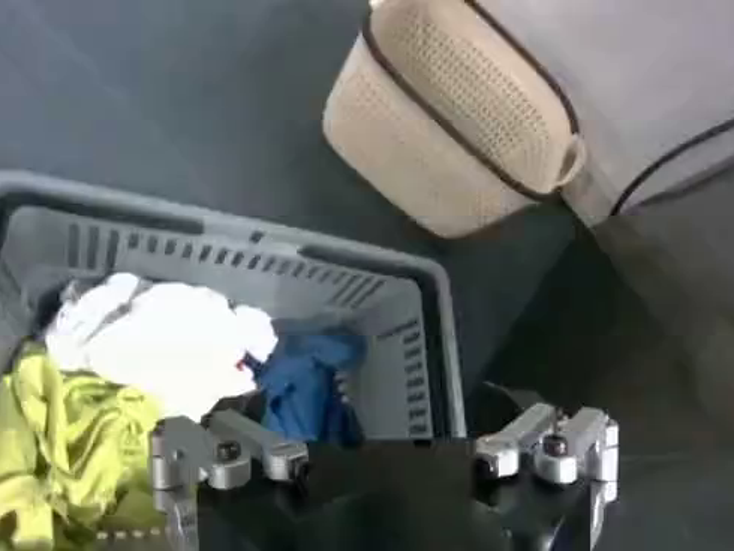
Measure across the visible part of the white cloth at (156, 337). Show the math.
Actual size ≈ 19.2 cm
Edge pixels: (74, 301), (252, 380)
Apparent size = √((252 − 74)² + (380 − 301)²) = 195 px
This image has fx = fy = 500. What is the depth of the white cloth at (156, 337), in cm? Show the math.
Depth = focal length × actual size / apparent size = 500 × 19.2 / 195 = 49.2 cm
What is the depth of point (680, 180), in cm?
94.3
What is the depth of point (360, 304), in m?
0.583
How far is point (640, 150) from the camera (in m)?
1.004
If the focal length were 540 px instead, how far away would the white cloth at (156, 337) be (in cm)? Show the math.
Depth = focal length × actual size / apparent size = 540 × 19.2 / 195 = 53.2 cm
